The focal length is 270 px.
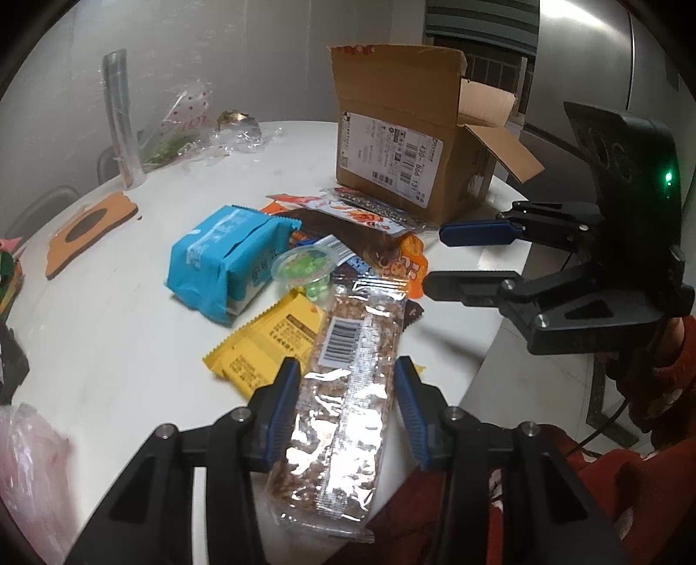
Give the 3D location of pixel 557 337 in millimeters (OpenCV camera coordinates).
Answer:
(89, 19, 85)

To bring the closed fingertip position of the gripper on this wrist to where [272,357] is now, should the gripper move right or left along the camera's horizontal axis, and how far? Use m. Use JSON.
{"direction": "left", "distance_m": 0.039}

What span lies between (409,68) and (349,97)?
8.6 cm

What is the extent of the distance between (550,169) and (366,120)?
100.0 centimetres

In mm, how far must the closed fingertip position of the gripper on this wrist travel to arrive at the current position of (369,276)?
66

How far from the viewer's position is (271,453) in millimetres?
67

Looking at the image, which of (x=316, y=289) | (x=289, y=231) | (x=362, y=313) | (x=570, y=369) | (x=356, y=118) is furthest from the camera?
(x=570, y=369)

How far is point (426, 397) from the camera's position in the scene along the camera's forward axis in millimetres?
87

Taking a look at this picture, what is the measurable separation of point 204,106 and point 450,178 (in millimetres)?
502

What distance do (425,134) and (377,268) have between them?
13.3 cm

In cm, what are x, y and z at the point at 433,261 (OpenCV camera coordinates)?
(7.6, -2.8, 22.4)

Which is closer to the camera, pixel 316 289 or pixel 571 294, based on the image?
pixel 571 294

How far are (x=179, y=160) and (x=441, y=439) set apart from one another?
634 millimetres

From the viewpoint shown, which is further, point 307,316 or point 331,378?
point 307,316

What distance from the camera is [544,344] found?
9.1cm

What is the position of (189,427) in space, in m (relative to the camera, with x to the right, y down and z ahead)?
(-0.088, 0.075, 0.117)

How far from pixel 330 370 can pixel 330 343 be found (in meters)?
0.015

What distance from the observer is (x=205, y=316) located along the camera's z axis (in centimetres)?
17.2

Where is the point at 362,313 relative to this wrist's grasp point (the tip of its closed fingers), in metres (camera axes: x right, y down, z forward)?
(0.009, -0.024, 0.015)

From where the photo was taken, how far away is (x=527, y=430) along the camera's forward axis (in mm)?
62

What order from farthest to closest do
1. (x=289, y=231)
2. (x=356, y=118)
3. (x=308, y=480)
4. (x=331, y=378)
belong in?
(x=356, y=118)
(x=289, y=231)
(x=331, y=378)
(x=308, y=480)

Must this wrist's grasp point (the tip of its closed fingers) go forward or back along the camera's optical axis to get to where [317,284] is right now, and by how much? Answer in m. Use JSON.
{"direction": "forward", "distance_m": 0.037}

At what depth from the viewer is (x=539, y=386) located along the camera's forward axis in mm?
856

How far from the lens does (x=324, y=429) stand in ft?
0.337

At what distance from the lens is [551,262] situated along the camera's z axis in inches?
38.16

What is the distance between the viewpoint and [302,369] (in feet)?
0.427

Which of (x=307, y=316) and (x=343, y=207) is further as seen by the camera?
(x=343, y=207)
